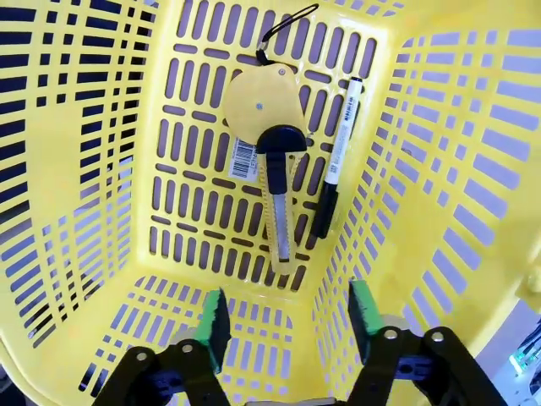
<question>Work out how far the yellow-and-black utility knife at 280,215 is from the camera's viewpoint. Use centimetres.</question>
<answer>Around 24.9cm</answer>
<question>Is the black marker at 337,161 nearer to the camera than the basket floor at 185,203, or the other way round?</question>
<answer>The black marker</answer>
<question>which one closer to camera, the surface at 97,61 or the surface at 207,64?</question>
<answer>The surface at 97,61</answer>
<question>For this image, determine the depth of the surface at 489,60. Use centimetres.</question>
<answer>Around 10.4cm</answer>
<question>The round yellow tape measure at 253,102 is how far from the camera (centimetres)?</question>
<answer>Around 21.7cm</answer>
